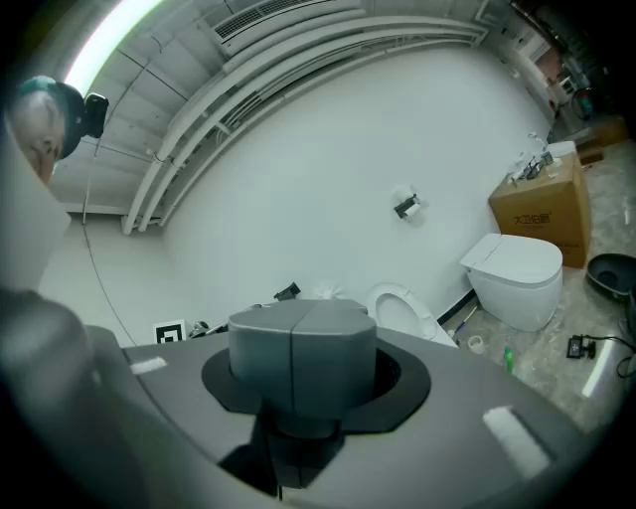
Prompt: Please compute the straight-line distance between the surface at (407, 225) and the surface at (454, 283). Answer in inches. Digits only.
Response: 26.9

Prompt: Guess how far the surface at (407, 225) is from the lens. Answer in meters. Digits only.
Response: 1.029

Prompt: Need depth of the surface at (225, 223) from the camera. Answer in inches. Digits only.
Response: 48.0

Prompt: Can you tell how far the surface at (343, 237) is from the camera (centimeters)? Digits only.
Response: 109.9

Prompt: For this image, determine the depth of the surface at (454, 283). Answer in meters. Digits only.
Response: 1.007

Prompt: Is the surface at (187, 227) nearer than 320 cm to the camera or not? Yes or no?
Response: yes

